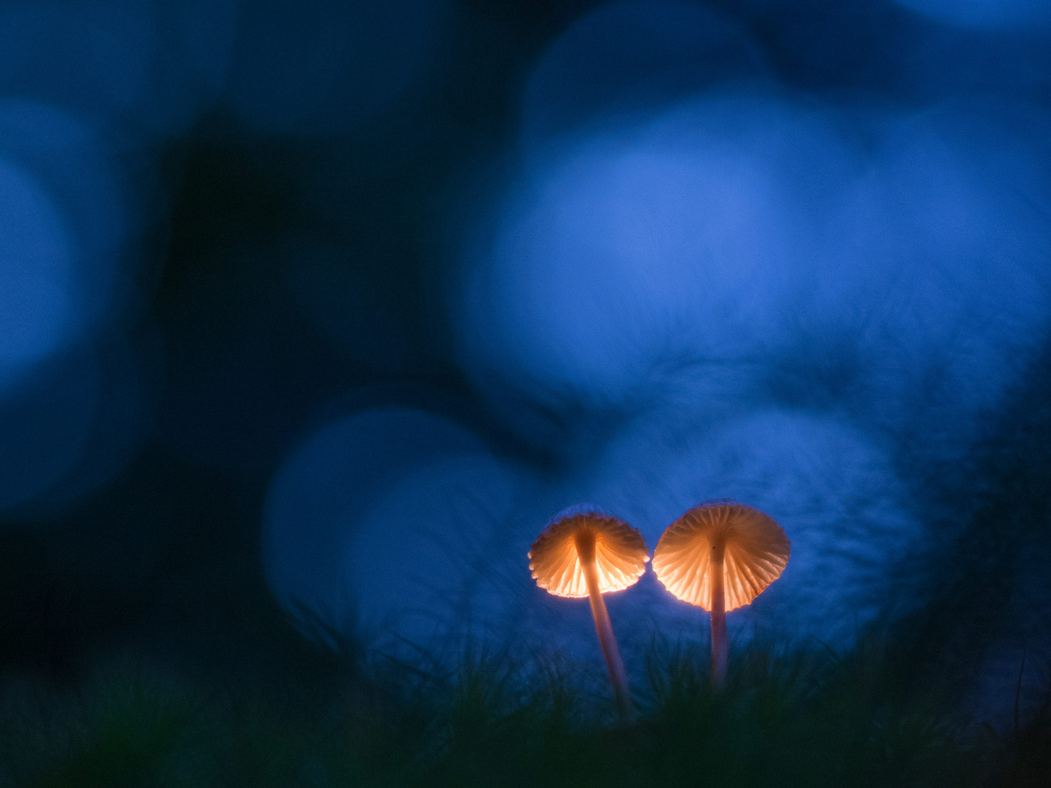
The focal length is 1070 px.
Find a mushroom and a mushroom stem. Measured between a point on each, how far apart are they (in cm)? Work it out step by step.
Mushroom: pixel (592, 573), depth ≈ 11.4 cm
Mushroom stem: pixel (604, 626), depth ≈ 11.4 cm
Offset in the image plane ≈ 0.6 cm
Depth offset = 11.4 − 11.4 = 0.0 cm
Straight-line distance = √(offset in the image plane² + depth offset²) = √(0.6² + 0.0²) = 0.6 cm
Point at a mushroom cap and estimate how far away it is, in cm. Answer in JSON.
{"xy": [737, 546], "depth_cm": 11.6}
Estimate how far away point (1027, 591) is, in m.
0.108
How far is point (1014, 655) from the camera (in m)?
0.108
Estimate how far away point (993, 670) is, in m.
0.108
